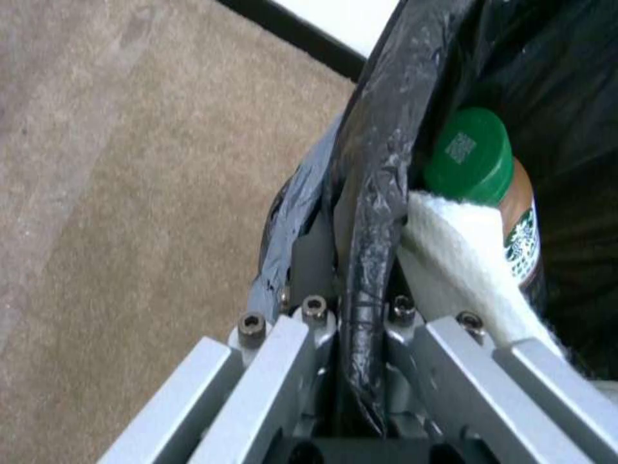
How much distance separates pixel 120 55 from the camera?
1.708 ft

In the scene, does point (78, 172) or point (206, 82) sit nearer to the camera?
point (78, 172)

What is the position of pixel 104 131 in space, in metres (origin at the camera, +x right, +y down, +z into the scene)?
(-0.305, -0.112, 0.467)

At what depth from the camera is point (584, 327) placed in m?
0.205

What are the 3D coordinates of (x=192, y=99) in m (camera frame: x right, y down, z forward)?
(-0.200, -0.172, 0.544)

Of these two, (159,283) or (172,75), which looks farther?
(172,75)

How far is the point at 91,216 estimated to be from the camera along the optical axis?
0.423m

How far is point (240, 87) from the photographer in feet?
1.943

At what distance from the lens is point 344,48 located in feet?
2.227

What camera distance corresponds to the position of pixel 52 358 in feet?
1.182

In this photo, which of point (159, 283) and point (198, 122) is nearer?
point (159, 283)

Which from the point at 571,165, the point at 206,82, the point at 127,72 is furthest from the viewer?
the point at 206,82

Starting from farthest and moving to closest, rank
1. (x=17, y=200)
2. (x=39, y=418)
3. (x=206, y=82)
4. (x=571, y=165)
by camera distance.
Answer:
(x=206, y=82)
(x=17, y=200)
(x=39, y=418)
(x=571, y=165)

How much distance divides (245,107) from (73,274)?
33.7cm

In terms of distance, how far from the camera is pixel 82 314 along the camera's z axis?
384 mm

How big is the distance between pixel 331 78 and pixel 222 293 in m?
0.435

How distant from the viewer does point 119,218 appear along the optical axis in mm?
435

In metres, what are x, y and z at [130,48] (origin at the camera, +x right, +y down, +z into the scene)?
(-0.304, -0.235, 0.532)

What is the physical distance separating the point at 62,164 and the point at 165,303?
20.5 centimetres

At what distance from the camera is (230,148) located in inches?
21.30

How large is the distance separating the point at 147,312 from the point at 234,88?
0.338 meters

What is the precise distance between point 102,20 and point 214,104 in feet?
0.696

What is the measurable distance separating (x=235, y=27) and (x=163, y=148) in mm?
270
